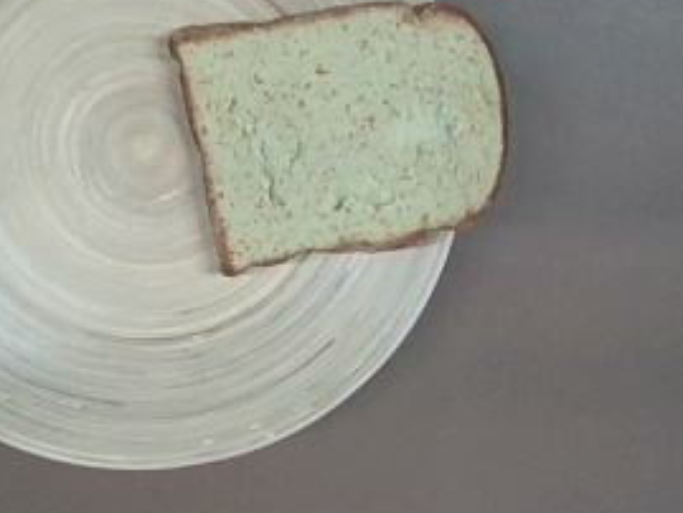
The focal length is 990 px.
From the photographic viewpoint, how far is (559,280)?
538 millimetres

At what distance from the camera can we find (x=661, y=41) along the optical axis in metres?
0.517

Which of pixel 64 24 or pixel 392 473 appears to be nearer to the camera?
pixel 64 24

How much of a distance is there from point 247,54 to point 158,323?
0.140m

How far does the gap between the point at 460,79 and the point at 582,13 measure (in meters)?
0.103

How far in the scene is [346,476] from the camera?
1.778ft

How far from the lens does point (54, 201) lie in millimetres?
475

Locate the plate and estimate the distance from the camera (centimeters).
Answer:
[13, 151], 46.6 centimeters

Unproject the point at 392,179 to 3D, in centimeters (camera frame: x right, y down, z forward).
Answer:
(2.3, -3.5, 45.9)

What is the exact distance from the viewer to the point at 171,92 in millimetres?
477

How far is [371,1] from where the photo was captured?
46.0 cm

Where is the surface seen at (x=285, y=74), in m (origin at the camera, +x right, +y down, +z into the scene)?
(-0.025, -0.081, 0.452)

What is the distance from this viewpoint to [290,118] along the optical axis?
457mm

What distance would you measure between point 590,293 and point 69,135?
0.285 meters

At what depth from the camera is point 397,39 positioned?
0.443 metres

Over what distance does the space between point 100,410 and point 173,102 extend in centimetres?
15.4

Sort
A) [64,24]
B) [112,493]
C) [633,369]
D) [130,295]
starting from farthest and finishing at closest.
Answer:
[633,369], [112,493], [130,295], [64,24]

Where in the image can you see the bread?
(346, 133)

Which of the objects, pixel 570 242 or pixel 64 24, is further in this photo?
pixel 570 242
